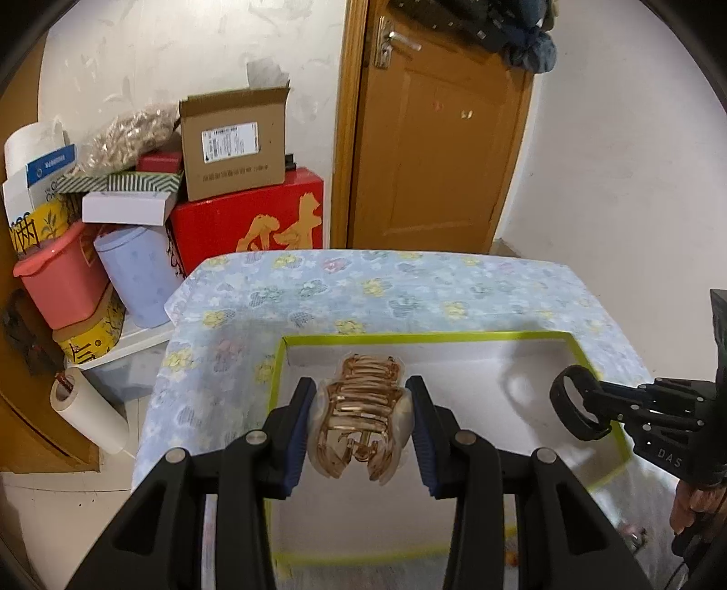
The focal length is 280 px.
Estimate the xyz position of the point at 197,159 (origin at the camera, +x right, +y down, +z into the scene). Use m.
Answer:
(-0.362, -0.342, 0.481)

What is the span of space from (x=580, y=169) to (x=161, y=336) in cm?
162.7

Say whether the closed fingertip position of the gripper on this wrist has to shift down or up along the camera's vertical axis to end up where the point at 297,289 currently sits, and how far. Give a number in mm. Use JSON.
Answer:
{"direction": "up", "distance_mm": 58}

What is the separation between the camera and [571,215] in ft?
3.093

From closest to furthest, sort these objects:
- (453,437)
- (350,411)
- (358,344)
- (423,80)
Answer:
(453,437) < (350,411) < (358,344) < (423,80)

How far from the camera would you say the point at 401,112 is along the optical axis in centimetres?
72.0

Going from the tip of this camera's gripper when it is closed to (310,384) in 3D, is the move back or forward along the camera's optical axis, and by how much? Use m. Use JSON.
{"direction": "back", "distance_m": 0.026}

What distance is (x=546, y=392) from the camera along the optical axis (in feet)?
0.699

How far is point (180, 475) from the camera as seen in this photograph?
5.3 centimetres

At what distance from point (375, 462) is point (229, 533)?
6.1 centimetres

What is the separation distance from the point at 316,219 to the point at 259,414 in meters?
0.642

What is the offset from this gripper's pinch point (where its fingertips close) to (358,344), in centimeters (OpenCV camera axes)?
(0.0, -1.0, 8.2)

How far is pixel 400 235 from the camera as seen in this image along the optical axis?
1.075 m

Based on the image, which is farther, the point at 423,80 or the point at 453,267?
the point at 423,80

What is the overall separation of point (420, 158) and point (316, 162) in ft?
1.223

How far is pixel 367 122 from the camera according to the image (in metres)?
0.708

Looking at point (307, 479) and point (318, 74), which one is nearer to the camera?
point (307, 479)

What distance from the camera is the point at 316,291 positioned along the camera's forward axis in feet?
0.965

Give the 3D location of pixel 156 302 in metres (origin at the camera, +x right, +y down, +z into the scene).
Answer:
(-0.480, -0.023, 0.535)

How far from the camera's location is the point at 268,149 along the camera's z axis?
0.554m

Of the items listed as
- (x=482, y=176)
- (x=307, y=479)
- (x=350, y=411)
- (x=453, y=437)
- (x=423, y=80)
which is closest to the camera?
(x=453, y=437)

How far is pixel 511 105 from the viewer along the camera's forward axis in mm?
840

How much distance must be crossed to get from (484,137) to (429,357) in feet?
3.676

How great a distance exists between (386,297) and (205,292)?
20.2 centimetres

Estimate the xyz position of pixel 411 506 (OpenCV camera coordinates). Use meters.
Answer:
(0.033, 0.124, 0.144)

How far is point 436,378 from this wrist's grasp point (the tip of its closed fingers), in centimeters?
11.3

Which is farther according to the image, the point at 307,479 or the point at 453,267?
the point at 453,267
